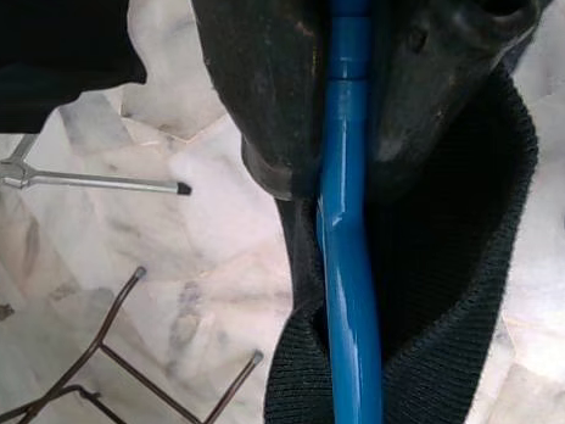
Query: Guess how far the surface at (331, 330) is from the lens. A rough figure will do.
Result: around 84 mm
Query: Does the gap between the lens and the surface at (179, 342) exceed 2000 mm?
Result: nope
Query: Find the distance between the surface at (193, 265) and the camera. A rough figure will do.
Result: around 1207 mm
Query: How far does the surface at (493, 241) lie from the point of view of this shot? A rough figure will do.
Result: around 79 mm
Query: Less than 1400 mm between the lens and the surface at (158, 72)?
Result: yep
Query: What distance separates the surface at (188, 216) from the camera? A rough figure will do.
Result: around 1169 mm
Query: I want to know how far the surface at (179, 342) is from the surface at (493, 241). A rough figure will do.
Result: around 1328 mm
